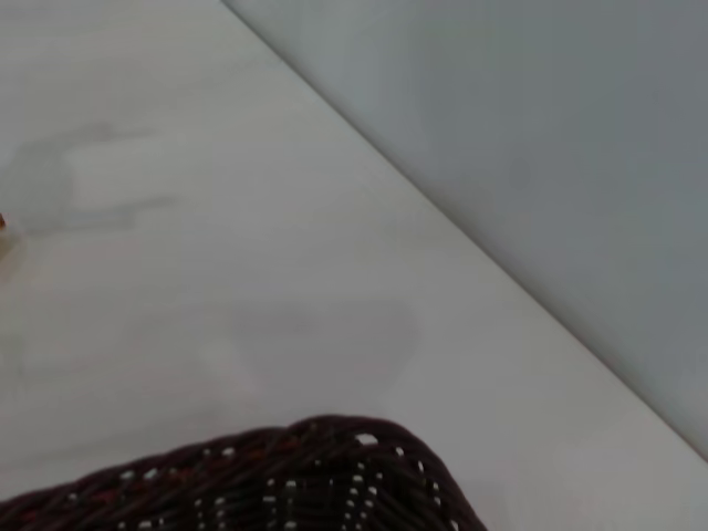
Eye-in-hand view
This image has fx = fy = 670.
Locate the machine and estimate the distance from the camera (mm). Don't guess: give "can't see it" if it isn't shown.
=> can't see it
From this vantage point, how far off is the table at x=222, y=278, in mm? Don't guess: give "can't see it" if it isn't shown.
=> About 424 mm.
From where this photo was taken, how far away is the point at x=534, y=475, in mm?
=> Somewhere near 351 mm.
Find the distance between the point at x=427, y=356 and the camera. Use mm.
=> I'd say 400 mm.
